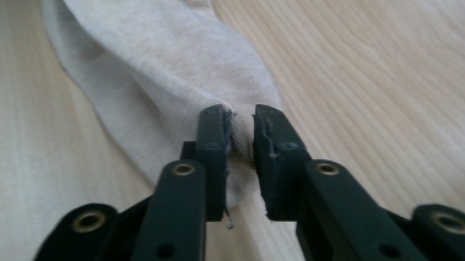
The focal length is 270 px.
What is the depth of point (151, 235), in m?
0.049
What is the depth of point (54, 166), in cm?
12.9
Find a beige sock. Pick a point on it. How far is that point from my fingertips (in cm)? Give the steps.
Where the fingertips would meet: at (238, 129), depth ≈ 11.2 cm
Beige sock: at (157, 63), depth ≈ 11.4 cm
Forward = object depth - fingertip depth = 11.4 - 11.2 = 0.2 cm
Right of the fingertips ≈ -3.5 cm
Down from the fingertips ≈ -2.8 cm
Straight-line distance = √(forward² + right² + down²) = √(0.2² + (-3.5)² + (-2.8)²) = 4.5 cm
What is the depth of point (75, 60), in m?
0.154
